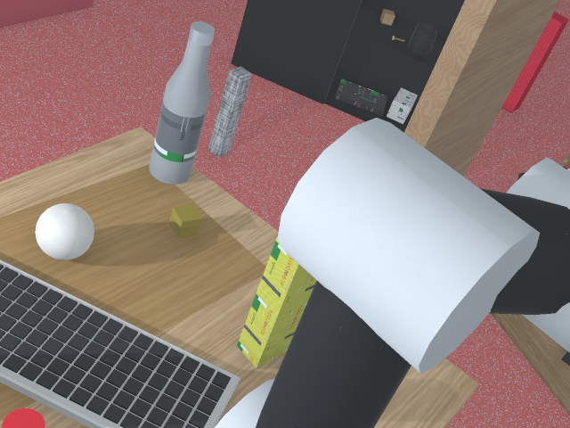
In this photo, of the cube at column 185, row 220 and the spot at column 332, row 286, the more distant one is the cube at column 185, row 220.
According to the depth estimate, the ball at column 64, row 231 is 0.855 meters from the camera.
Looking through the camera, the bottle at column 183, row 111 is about 0.983 meters away.
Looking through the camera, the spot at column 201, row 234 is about 0.999 meters away.
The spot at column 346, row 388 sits 0.470 meters from the camera.
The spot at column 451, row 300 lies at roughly 0.376 meters from the camera.
